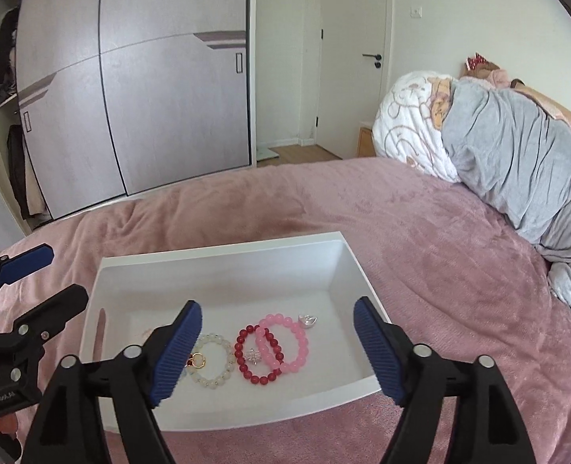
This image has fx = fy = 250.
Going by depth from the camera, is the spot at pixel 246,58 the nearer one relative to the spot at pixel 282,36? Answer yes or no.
yes
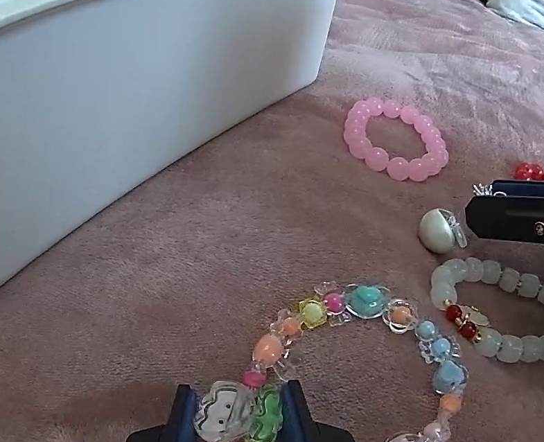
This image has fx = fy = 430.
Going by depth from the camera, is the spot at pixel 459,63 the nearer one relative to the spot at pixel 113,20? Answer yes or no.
no
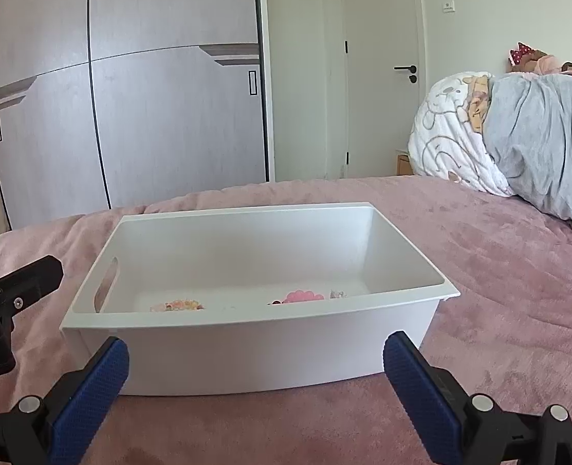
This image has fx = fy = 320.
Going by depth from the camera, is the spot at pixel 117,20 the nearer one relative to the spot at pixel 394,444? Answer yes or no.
no
